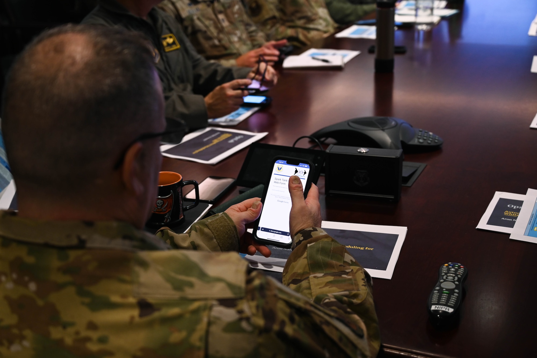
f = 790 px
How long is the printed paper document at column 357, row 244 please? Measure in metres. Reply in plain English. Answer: The longest side of the printed paper document at column 357, row 244 is approximately 0.28 metres.
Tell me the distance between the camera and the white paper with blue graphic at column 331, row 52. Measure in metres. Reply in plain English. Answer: The estimated depth of the white paper with blue graphic at column 331, row 52 from the camera is 2.72 metres.
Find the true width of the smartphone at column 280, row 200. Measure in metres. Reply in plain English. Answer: From the image, the width of the smartphone at column 280, row 200 is estimated at 0.07 metres.
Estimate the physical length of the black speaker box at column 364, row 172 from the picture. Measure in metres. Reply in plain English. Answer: Lengthwise, the black speaker box at column 364, row 172 comes in at around 0.15 metres.
